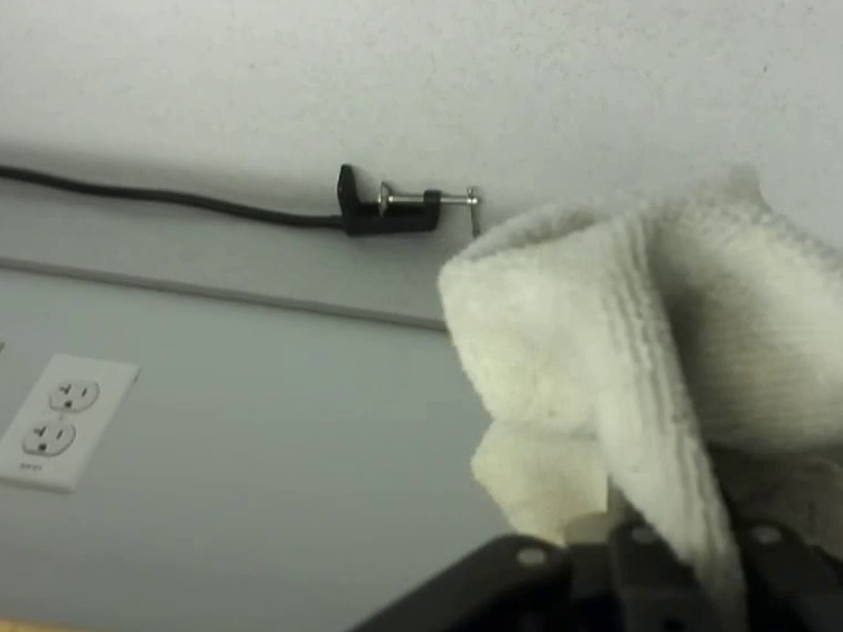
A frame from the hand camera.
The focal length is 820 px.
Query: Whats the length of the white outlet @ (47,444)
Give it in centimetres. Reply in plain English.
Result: I'd guess 11.4 cm.
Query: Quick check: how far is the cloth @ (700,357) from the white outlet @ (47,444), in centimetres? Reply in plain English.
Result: Roughly 59.4 cm.
